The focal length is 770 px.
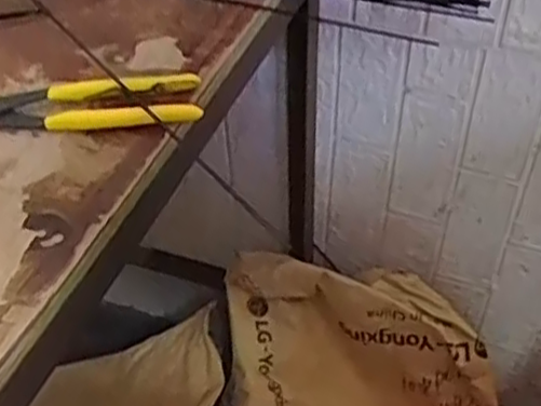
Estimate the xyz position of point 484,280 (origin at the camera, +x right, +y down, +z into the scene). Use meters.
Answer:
(0.264, 0.095, 0.944)

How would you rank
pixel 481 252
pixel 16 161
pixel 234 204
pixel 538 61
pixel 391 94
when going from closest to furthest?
pixel 16 161 → pixel 538 61 → pixel 391 94 → pixel 481 252 → pixel 234 204

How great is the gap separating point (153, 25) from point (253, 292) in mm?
471

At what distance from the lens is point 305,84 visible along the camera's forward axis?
85.4 centimetres

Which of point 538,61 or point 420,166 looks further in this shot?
point 420,166

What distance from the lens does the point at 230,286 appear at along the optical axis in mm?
1013

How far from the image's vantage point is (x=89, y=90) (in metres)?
0.539

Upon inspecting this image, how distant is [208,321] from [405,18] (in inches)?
20.37

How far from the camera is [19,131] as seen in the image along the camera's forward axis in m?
0.529

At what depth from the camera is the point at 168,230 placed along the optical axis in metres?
1.099

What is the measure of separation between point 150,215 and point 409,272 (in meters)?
0.379

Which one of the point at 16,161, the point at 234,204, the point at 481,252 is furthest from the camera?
the point at 234,204

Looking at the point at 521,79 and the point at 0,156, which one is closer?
the point at 0,156

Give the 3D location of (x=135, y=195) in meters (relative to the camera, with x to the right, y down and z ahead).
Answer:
(-0.087, -0.005, 0.496)

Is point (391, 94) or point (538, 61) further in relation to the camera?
point (391, 94)

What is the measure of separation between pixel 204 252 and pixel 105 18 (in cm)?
52.6

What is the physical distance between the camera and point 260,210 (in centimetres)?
101.7

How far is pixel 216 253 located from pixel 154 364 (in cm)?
18.0

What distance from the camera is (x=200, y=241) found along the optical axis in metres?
1.092

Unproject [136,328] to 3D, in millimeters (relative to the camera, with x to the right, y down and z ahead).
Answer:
(-209, 196, 1199)

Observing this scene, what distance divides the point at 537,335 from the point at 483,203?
23.5 cm

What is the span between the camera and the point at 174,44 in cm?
59.4

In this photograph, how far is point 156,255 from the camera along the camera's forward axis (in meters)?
1.137
